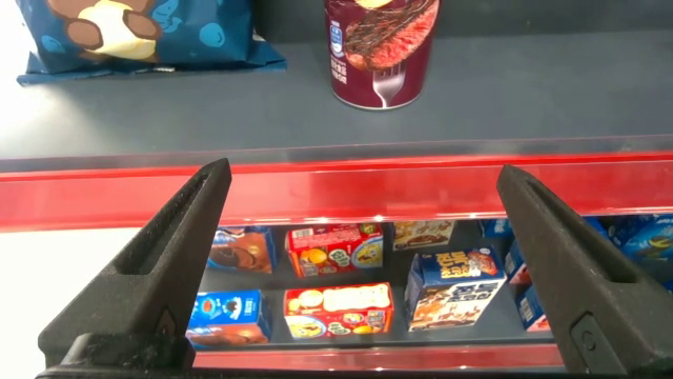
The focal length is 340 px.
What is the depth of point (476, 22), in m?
0.28
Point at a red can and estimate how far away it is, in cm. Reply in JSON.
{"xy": [380, 30], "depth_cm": 18.6}
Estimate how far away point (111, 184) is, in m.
0.20
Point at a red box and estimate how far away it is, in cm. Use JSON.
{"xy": [349, 310], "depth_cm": 45.0}
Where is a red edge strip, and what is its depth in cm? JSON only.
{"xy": [419, 187], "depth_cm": 20.6}
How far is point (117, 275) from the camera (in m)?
0.08
